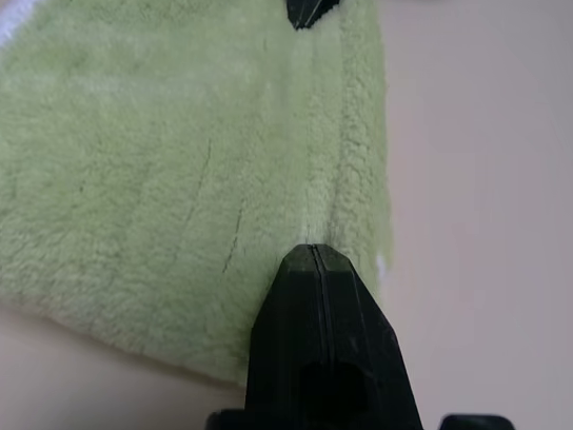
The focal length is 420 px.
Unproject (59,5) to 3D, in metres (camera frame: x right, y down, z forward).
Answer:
(-0.099, -0.091, 0.176)

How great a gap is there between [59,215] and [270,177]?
0.079m

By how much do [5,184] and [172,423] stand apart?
0.308 feet

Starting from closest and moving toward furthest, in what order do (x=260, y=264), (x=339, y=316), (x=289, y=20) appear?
1. (x=339, y=316)
2. (x=260, y=264)
3. (x=289, y=20)

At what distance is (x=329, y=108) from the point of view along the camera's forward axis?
0.199 metres

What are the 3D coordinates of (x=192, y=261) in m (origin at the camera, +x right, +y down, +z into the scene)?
(-0.033, 0.017, 0.146)

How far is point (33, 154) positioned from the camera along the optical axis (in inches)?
5.51

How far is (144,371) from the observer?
120 mm

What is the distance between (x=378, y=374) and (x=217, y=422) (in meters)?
0.037

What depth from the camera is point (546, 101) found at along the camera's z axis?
166 mm

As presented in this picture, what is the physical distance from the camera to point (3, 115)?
0.142 metres

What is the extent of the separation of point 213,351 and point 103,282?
0.043 metres

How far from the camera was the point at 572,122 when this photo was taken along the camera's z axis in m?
0.161

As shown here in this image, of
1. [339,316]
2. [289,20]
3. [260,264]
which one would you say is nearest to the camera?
[339,316]

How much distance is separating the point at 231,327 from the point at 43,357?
0.057m

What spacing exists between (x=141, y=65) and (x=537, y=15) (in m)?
0.181

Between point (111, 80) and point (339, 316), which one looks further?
point (111, 80)

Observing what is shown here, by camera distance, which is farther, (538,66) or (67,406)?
(538,66)

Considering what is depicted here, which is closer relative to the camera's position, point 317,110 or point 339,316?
point 339,316

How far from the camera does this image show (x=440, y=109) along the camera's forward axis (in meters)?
0.166

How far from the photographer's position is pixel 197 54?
195mm

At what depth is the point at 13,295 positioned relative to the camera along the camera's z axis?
0.428ft

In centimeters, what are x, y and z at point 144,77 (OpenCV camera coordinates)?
(-6.1, -5.9, 17.6)
